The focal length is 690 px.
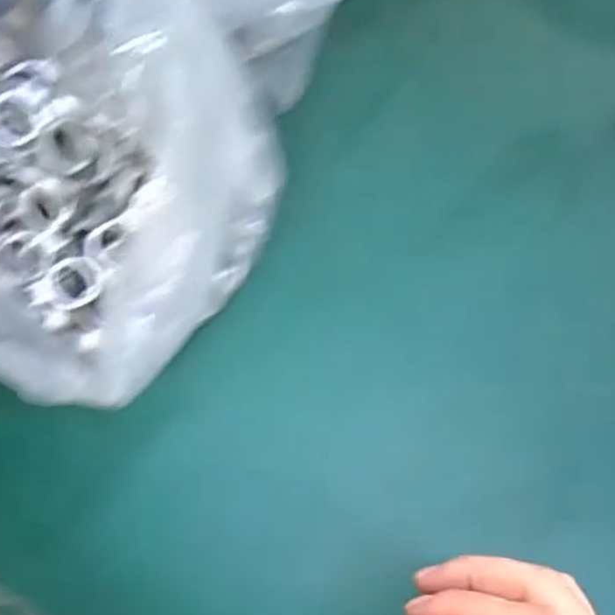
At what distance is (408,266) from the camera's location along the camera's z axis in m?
0.408

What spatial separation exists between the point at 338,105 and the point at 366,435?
0.651 feet

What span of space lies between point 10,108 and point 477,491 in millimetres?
311

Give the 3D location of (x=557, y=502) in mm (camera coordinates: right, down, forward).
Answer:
(130, 103, 364)

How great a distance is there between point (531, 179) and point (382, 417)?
0.526 feet

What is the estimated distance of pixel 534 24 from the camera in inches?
18.26

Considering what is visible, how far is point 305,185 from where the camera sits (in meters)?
0.415

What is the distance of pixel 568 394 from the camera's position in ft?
1.238

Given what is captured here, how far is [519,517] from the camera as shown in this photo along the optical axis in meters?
0.367

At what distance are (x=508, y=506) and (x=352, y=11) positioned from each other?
31.3 centimetres

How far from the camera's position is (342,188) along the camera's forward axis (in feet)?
1.376

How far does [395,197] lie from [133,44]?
7.00 inches

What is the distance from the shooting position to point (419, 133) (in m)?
0.438

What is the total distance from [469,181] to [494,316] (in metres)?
0.082

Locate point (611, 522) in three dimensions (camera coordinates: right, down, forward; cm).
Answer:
(15.3, 11.0, 35.2)

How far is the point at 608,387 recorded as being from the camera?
1.220 feet

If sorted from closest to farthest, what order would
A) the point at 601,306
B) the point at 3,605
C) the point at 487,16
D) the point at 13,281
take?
1. the point at 3,605
2. the point at 13,281
3. the point at 601,306
4. the point at 487,16

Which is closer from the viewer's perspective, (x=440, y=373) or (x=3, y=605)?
(x=3, y=605)

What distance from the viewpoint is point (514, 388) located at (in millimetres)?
386

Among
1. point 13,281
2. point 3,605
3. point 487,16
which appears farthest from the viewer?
point 487,16

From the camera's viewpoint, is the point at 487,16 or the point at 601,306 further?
the point at 487,16

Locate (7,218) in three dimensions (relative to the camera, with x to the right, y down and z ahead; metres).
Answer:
(-0.157, -0.046, 0.361)

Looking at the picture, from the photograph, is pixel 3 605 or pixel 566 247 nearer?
pixel 3 605
